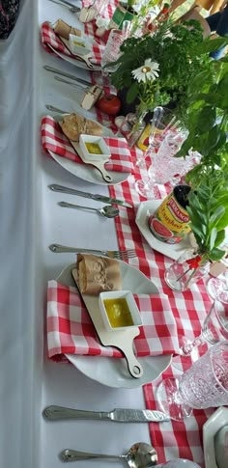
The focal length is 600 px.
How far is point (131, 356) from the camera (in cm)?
110.1
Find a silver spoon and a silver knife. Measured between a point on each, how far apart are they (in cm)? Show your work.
Silver spoon: pixel (131, 457), depth ≈ 103.5 cm
Silver knife: pixel (105, 415), depth ≈ 106.2 cm
Offset in the image plane ≈ 8.0 cm
Depth offset = 106.2 − 103.5 = 2.7 cm
Distance = √(offset in the image plane² + depth offset²) = √(8.0² + 2.7²) = 8.4 cm
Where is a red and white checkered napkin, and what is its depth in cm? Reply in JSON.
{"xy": [83, 330], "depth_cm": 110.8}
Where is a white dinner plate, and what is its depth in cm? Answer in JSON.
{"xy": [119, 365], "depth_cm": 110.6}
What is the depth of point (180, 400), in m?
1.13
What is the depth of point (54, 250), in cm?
125.1
